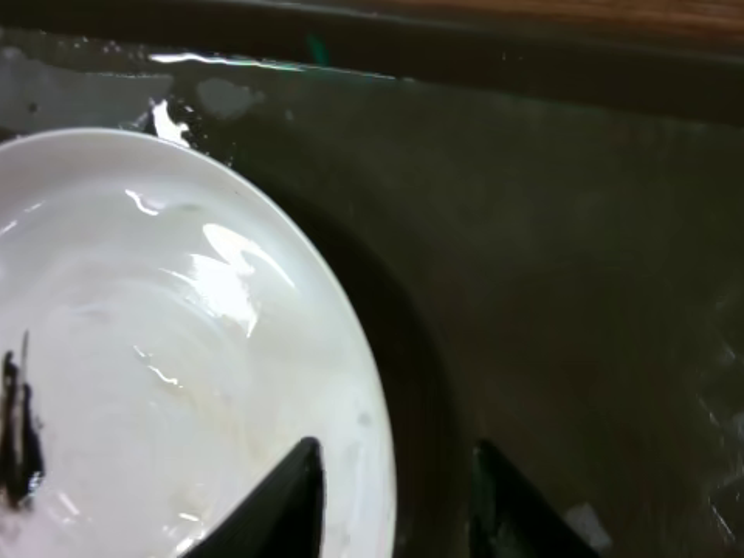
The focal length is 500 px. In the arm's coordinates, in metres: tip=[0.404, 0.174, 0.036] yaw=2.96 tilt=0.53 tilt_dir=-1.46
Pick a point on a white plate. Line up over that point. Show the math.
White plate: at (185, 357)
Going straight down, the gripper lands at: (421, 415)
Offset right in the picture ≈ -0.072 m
Offset up in the picture ≈ 0.014 m
Picture right, in the arm's axes = (cos(yaw), sin(yaw)) = (cos(2.96), sin(2.96)) = (-0.984, 0.181)
Picture up, in the arm's axes = (-sin(yaw), cos(yaw)) = (-0.181, -0.984)
Move = offset right * picture right + offset up * picture up = -0.072 * (-0.984, 0.181) + 0.014 * (-0.181, -0.984) = (0.068, -0.027) m
Target = tip + move = (0.404, 0.174) + (0.068, -0.027) = (0.472, 0.147) m
Length of the move = sqrt(0.068^2 + (-0.027)^2) = 0.073 m
Lined up already (within 0.02 m)? 0.073 >= 0.02, so no
